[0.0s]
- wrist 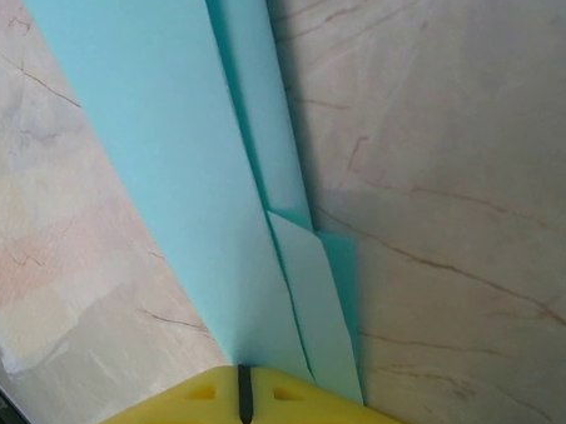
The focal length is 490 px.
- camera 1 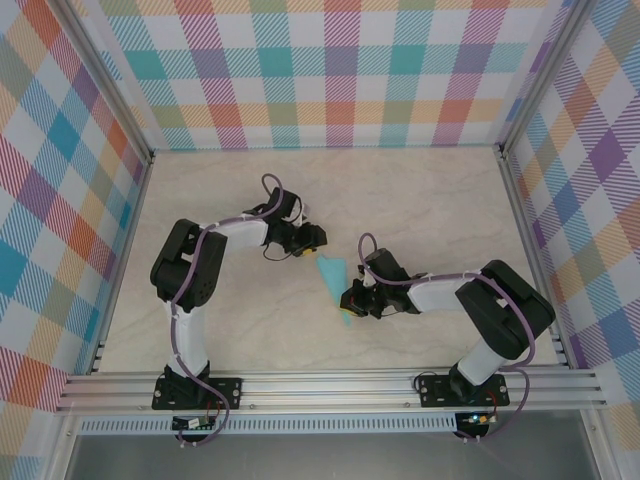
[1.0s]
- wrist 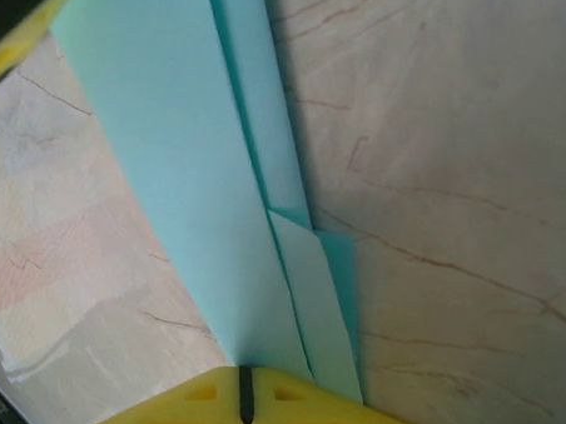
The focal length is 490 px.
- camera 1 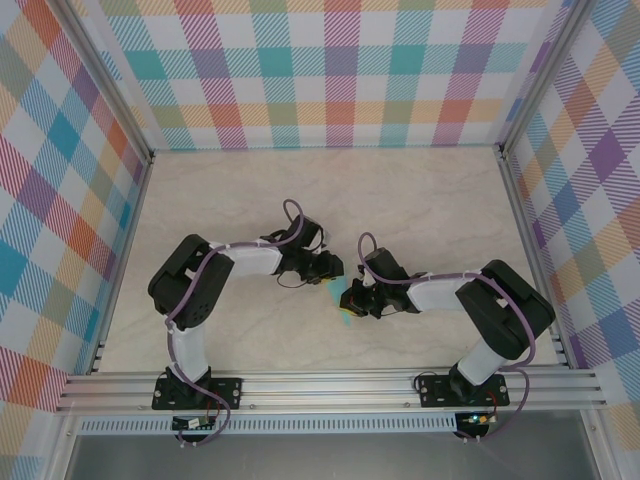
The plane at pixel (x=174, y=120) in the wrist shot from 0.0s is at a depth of 76 mm.
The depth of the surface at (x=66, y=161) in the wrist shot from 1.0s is 114 mm.
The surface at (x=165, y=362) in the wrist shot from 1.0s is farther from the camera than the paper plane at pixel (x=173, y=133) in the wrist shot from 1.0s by 45 mm.
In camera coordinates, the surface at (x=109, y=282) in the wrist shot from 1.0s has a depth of 125 mm.
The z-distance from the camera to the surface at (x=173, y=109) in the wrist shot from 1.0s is 75 mm.
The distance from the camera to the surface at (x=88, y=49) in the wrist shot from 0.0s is 84 mm.
